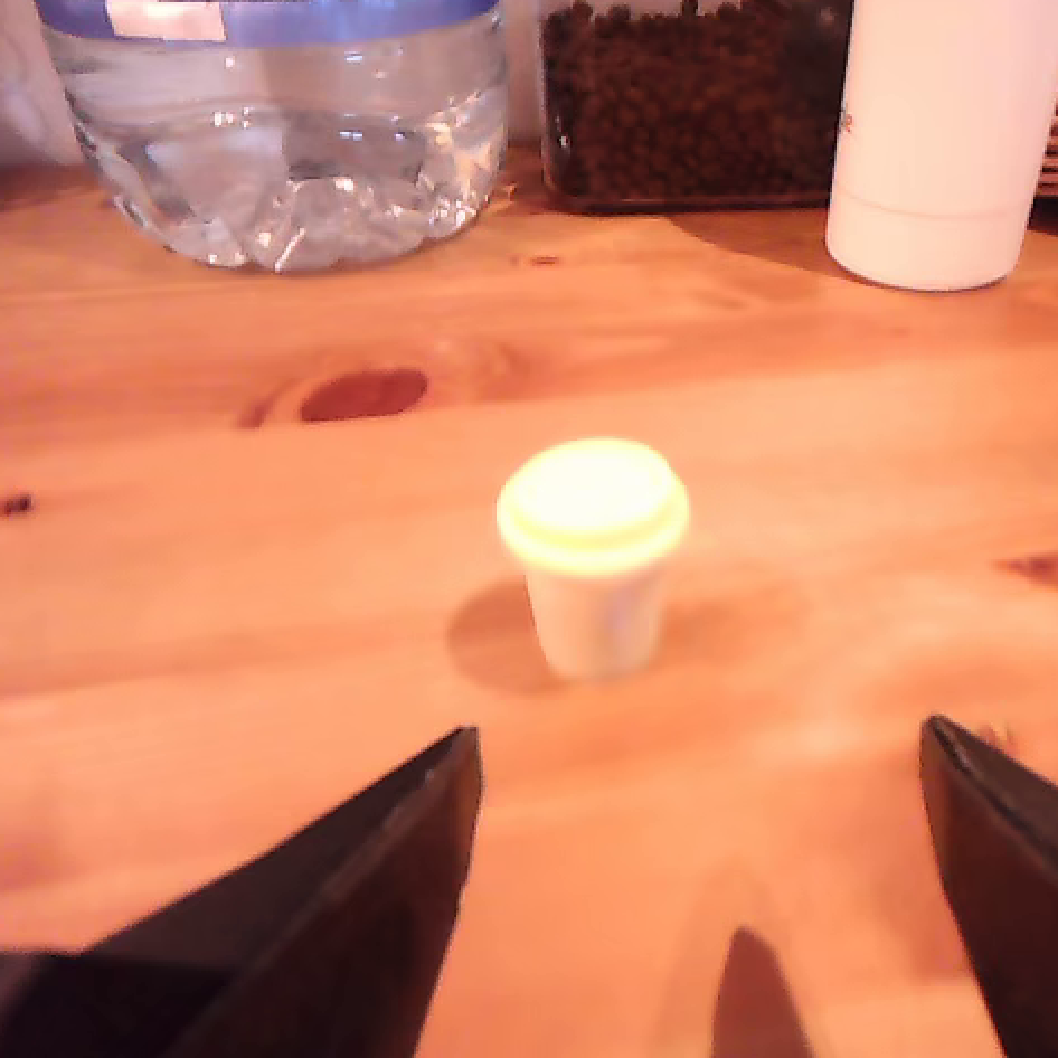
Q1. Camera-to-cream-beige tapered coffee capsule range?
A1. 18.3 centimetres

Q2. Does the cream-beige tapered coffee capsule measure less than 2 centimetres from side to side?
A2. no

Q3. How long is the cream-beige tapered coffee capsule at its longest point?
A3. 4.8 centimetres

